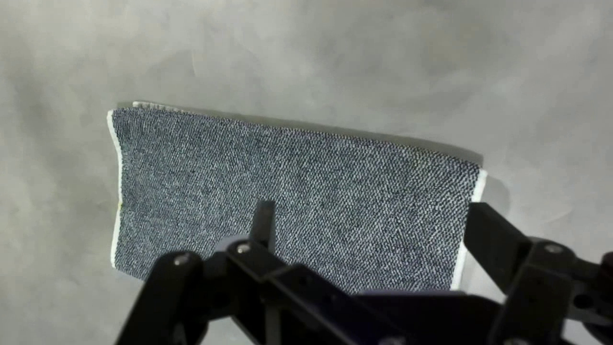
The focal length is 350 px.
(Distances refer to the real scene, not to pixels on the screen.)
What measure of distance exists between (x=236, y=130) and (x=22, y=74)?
358 mm

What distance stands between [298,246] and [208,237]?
119mm

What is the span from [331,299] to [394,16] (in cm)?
32.1

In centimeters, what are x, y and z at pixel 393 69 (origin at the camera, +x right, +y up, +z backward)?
(8.4, 10.3, -34.7)

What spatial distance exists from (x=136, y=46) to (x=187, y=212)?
0.213m

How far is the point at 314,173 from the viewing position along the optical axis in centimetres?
37.2

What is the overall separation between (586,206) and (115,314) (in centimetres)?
61.9

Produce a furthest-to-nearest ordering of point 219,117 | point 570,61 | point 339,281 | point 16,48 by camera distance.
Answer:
point 16,48 → point 219,117 → point 339,281 → point 570,61

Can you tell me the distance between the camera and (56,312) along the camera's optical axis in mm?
582

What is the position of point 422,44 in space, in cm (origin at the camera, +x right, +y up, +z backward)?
(10.8, 12.3, -33.5)

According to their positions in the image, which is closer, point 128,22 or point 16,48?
point 128,22

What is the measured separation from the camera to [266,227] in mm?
130

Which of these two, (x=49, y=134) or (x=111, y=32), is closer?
(x=111, y=32)

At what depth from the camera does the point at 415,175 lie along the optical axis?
34.5 centimetres

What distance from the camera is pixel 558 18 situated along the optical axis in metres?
0.301

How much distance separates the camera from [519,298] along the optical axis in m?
0.085

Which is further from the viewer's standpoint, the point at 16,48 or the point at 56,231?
the point at 56,231

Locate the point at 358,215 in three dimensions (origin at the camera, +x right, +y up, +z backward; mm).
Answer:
(52, -43, -367)

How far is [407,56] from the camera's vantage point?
34.1 cm

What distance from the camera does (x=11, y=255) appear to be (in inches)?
23.28

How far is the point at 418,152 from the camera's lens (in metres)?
0.344

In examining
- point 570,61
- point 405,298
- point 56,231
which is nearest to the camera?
point 405,298

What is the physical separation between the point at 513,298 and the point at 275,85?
1.105 feet
